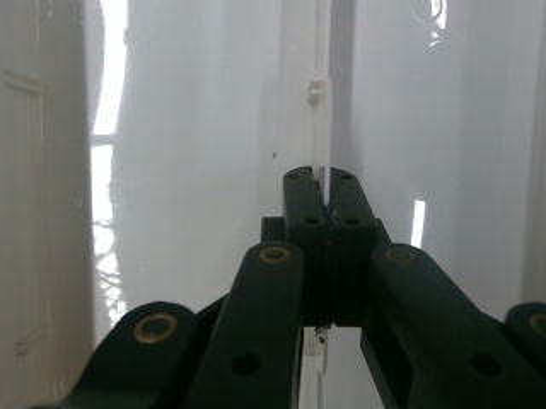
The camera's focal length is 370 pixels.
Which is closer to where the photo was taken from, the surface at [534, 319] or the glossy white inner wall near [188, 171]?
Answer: The surface at [534, 319].
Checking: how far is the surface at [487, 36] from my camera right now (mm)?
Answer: 171 mm.
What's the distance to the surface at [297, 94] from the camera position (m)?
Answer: 0.171 m.
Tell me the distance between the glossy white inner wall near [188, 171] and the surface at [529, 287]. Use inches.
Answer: 7.0 in.
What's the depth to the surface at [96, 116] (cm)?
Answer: 17.8 cm.
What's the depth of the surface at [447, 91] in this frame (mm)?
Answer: 173 mm.
